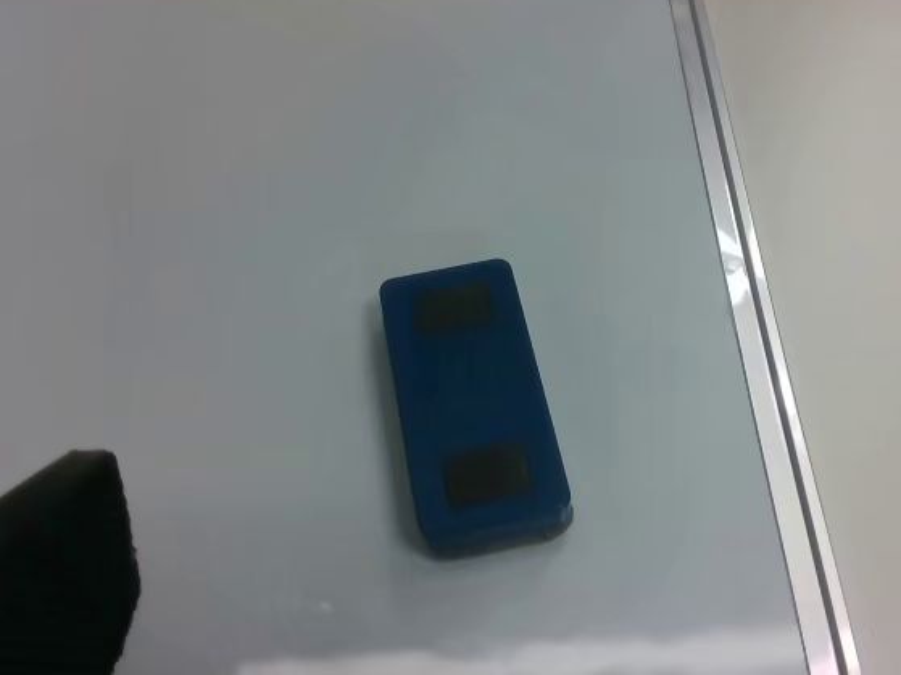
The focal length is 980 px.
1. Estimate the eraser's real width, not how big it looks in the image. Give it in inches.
2.1
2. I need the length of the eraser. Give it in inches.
4.5
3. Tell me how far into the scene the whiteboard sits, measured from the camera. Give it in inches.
18.6
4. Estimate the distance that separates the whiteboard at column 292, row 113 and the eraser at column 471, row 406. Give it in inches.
7.6
